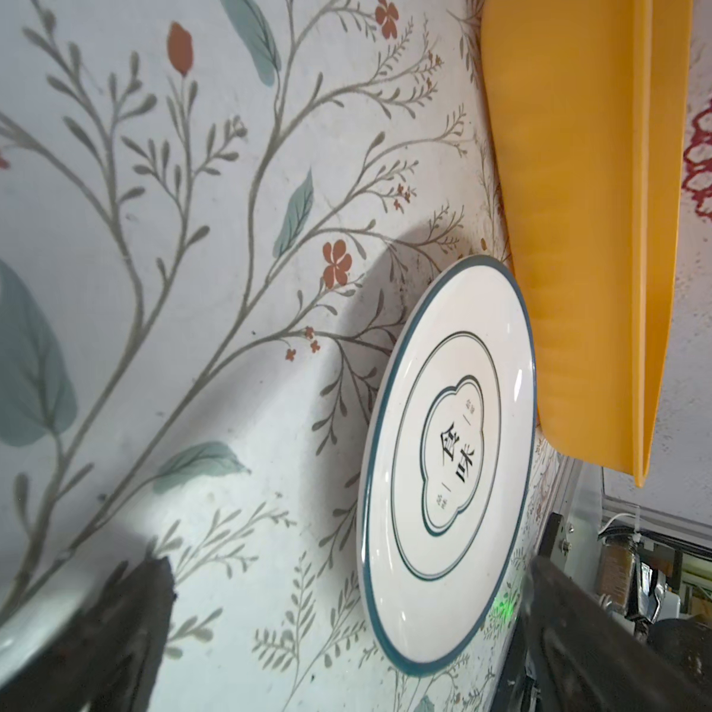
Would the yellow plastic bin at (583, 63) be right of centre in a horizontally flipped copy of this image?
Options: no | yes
no
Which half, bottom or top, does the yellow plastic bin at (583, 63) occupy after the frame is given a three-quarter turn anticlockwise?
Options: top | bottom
bottom
